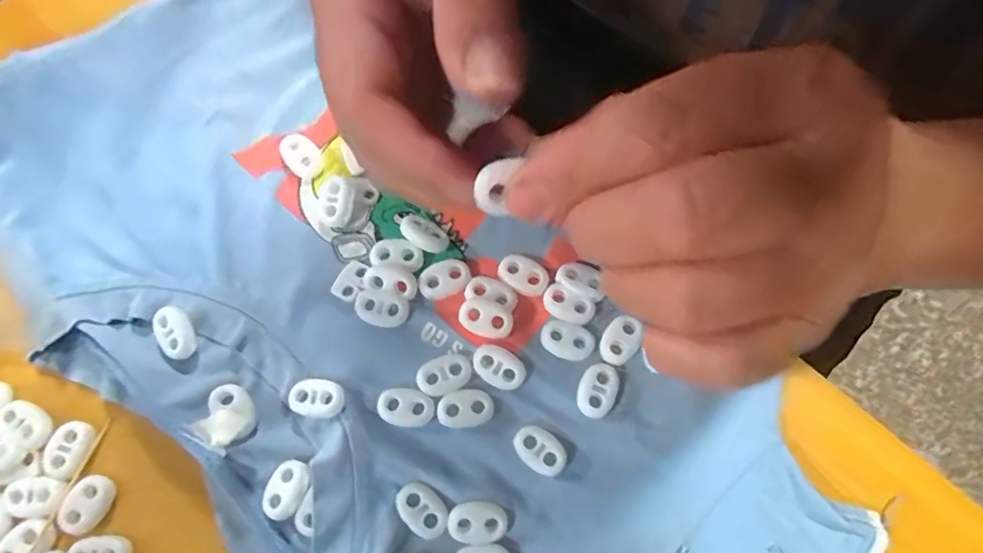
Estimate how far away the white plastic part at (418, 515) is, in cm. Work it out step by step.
Edge pixels: (400, 489), (443, 532)
Actual size ~ 2.3 cm
Size in pixels = sqrt((443 - 400)**2 + (532 - 489)**2) = 61 px
Focal length ~ 530 px
Depth = focal length * actual size / size in pixels = 530 * 2.3 / 61 = 20.0 cm
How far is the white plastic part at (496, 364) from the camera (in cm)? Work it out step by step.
Edge pixels: (473, 352), (523, 382)
Actual size ~ 2.3 cm
Size in pixels = sqrt((523 - 473)**2 + (382 - 352)**2) = 58 px
Depth = focal length * actual size / size in pixels = 530 * 2.3 / 58 = 21.0 cm
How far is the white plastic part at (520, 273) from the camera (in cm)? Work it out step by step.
Edge pixels: (502, 259), (545, 289)
Actual size ~ 2.3 cm
Size in pixels = sqrt((545 - 502)**2 + (289 - 259)**2) = 52 px
Depth = focal length * actual size / size in pixels = 530 * 2.3 / 52 = 23.4 cm
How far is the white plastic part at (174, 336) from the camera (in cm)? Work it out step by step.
Edge pixels: (175, 306), (175, 360)
Actual size ~ 2.2 cm
Size in pixels = 360 - 306 = 54 px
Depth = focal length * actual size / size in pixels = 530 * 2.2 / 54 = 21.6 cm
